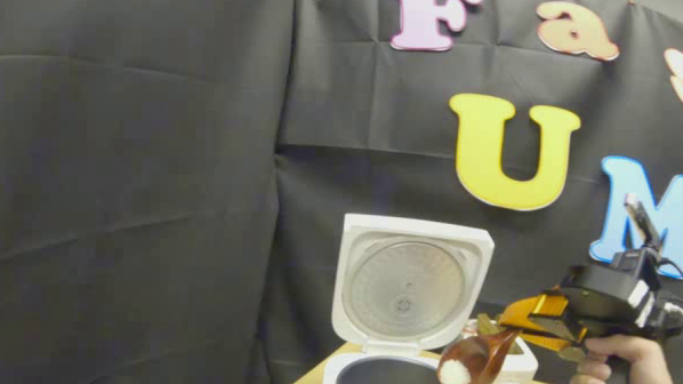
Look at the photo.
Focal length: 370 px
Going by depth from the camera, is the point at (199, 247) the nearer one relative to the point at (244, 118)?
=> Yes
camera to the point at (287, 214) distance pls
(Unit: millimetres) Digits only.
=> 1180
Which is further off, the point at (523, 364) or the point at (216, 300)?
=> point at (216, 300)
